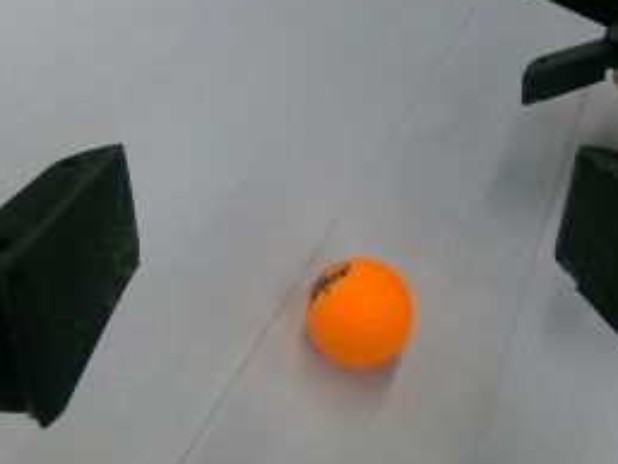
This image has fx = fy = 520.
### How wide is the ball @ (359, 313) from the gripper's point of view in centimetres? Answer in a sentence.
It's about 3.8 cm across.

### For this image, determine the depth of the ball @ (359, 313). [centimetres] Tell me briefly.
Somewhere near 17.9 cm.

